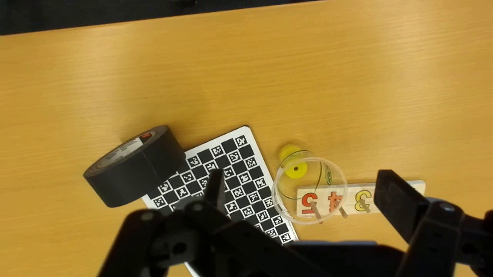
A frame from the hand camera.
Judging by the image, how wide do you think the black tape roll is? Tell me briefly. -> My estimate is 113 mm.
